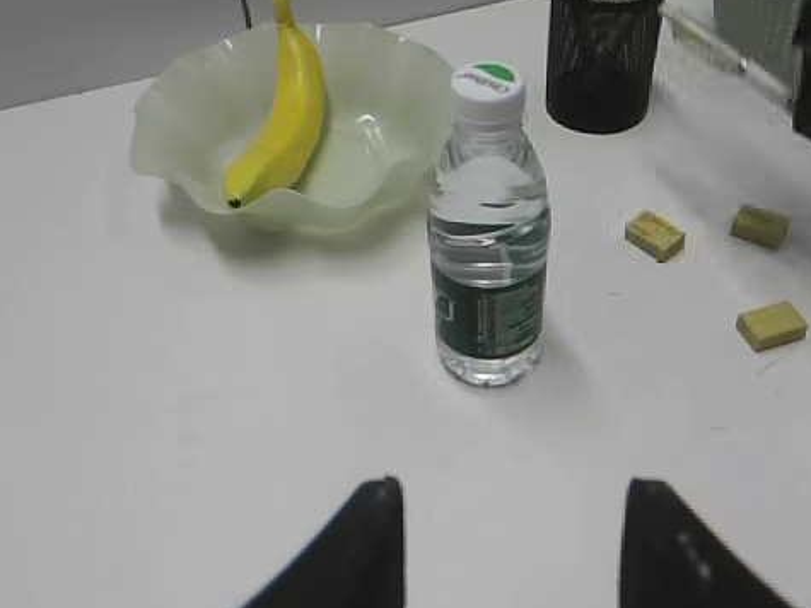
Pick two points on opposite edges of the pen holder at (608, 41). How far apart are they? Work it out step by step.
True size ≈ 7.5 cm
Opposite edges: (549, 37), (658, 44)
Apparent size = √((658 - 549)² + (44 - 37)²) = 109 px
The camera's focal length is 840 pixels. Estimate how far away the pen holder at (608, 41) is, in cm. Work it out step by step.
Depth = focal length × true size / apparent size = 840 × 7.5 / 109 = 57.8 cm
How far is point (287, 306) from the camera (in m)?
0.491
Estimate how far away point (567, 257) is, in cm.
52.1
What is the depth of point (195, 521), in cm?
39.5
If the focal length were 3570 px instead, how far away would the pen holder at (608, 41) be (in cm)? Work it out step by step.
Depth = focal length × true size / apparent size = 3570 × 7.5 / 109 = 245.6 cm
